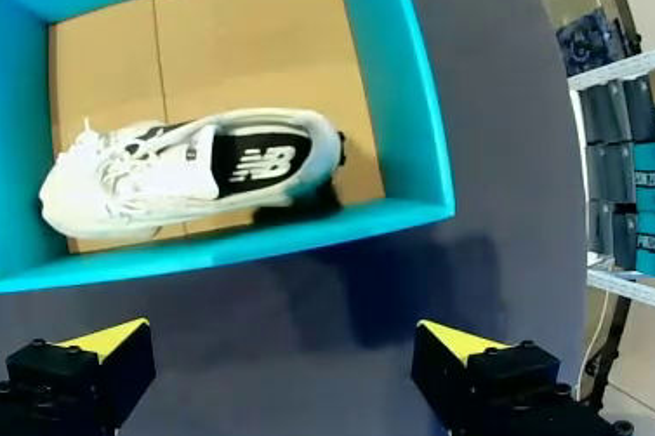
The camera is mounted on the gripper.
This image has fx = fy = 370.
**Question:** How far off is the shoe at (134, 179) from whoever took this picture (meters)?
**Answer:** 0.271 m

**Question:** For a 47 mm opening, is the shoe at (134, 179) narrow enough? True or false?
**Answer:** false

